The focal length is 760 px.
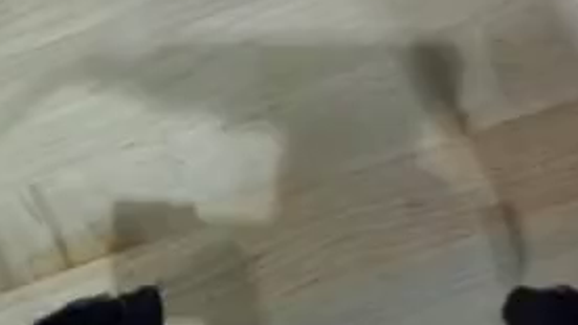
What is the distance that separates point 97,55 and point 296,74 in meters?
0.094

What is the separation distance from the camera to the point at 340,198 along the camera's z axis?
37.2 cm

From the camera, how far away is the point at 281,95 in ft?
1.211

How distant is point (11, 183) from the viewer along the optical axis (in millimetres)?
356

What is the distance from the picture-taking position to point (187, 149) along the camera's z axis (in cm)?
36.5

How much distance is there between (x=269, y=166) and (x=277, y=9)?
73 millimetres

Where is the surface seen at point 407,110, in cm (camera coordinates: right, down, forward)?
(5.4, -2.3, 37.5)

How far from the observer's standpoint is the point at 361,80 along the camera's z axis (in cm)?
37.3

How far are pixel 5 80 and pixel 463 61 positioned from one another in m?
0.215

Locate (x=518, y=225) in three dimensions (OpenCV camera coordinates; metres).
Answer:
(0.106, 0.031, 0.380)

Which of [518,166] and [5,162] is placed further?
[518,166]

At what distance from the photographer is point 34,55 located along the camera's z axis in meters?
0.358

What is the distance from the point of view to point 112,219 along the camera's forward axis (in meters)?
0.361

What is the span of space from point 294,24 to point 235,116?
5.0 cm

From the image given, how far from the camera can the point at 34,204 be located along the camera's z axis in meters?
0.357

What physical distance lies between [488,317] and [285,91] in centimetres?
14.5

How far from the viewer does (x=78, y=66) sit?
0.360 m

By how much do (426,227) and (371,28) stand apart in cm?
9.6

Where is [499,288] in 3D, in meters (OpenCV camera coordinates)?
(0.098, 0.060, 0.379)
